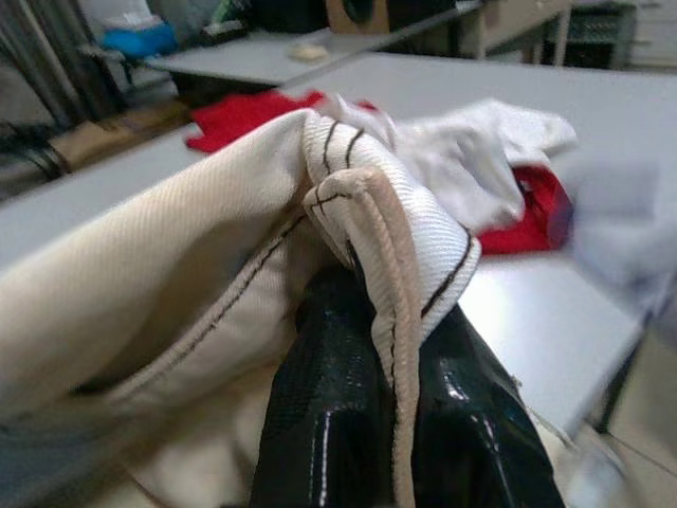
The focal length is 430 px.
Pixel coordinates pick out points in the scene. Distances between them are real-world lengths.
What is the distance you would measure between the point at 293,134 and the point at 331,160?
10mm

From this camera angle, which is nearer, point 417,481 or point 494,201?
point 417,481

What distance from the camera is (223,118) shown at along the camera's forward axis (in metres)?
0.692

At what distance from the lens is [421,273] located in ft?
0.200

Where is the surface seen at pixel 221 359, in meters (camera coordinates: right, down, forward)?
(-0.025, 0.021, 0.089)

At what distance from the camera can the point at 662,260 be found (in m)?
0.313

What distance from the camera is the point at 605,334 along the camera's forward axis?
276 mm

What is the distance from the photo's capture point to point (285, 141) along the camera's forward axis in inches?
3.12

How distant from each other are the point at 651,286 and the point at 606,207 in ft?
0.312

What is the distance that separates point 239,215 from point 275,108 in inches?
25.96

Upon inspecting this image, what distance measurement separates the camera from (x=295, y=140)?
80 mm

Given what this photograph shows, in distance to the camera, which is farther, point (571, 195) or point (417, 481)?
point (571, 195)

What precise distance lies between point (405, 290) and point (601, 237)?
0.347m

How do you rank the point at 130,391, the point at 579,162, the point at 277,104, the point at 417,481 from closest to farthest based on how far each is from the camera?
the point at 417,481 < the point at 130,391 < the point at 579,162 < the point at 277,104

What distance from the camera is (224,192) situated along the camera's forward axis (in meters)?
0.075

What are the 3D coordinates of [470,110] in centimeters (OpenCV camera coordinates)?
(16.7, -19.2, 55.7)

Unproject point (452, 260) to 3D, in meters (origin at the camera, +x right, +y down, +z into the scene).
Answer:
(0.016, 0.001, 0.062)

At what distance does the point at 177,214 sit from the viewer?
7.1cm

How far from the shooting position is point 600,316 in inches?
11.29

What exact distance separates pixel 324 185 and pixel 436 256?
0.069 feet

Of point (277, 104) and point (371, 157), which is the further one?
point (277, 104)

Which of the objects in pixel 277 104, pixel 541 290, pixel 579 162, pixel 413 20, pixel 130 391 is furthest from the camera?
pixel 413 20

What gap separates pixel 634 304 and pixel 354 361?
0.304 meters
